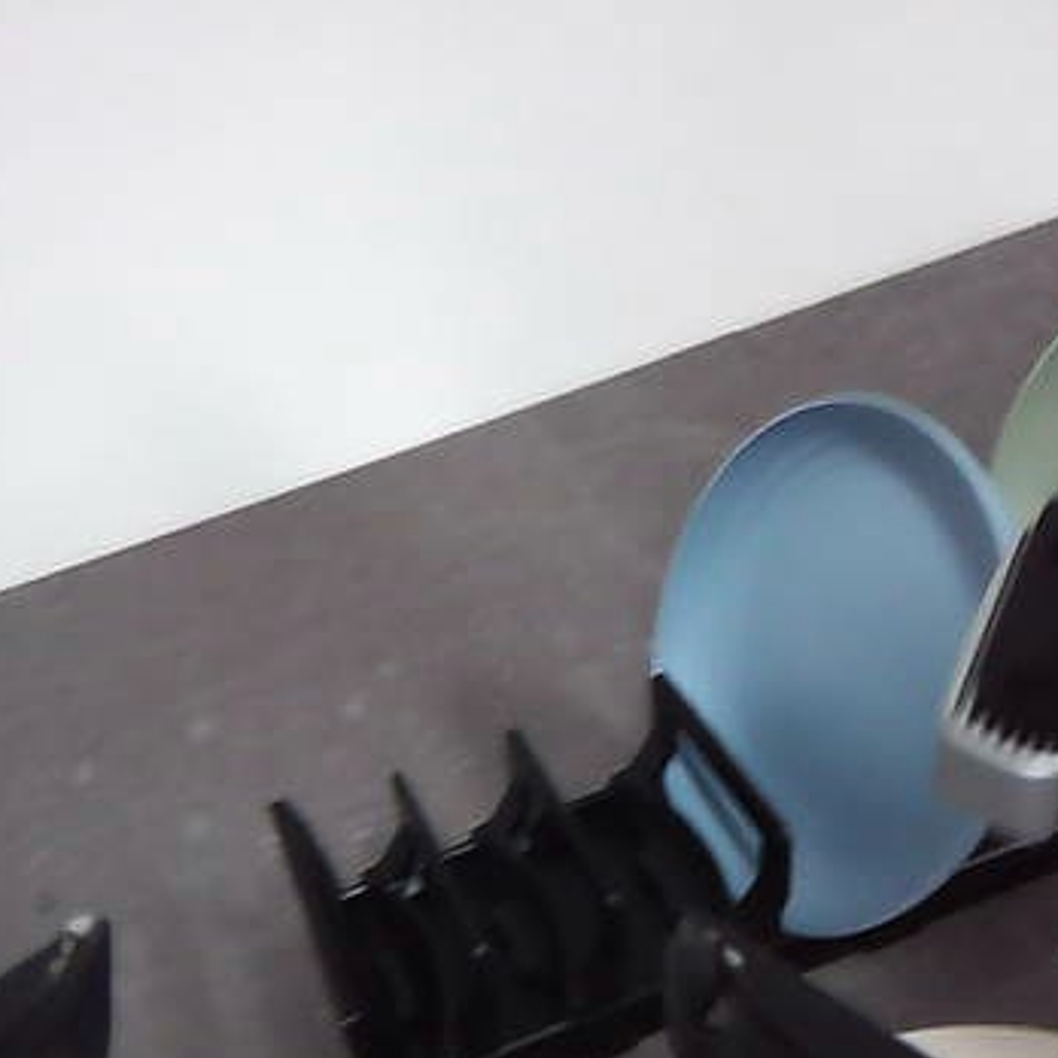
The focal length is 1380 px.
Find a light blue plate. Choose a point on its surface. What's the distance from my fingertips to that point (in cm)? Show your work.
Where the fingertips would meet: at (393, 961), depth ≈ 13.3 cm
Light blue plate: at (840, 551), depth ≈ 53.9 cm
Forward = object depth − fingertip depth = 53.9 − 13.3 = 40.6 cm
Right of the fingertips ≈ 17.4 cm
Down from the fingertips ≈ -7.8 cm
Total distance = √(forward² + right² + down²) = √(40.6² + 17.4² + (-7.8)²) = 44.9 cm
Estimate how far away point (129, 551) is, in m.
0.87
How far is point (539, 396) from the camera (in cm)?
91.4
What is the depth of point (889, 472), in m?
0.51
